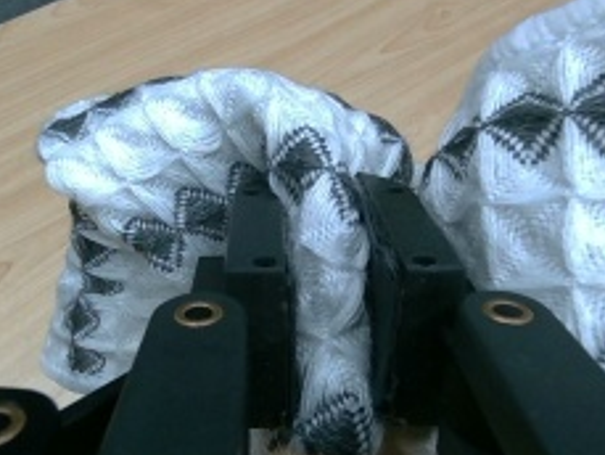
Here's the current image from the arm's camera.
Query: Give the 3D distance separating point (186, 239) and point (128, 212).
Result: 1.2 cm
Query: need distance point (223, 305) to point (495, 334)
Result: 3.5 cm
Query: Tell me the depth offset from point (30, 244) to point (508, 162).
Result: -17.4 cm
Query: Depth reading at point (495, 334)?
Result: 7.1 cm
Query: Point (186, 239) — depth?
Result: 11.3 cm
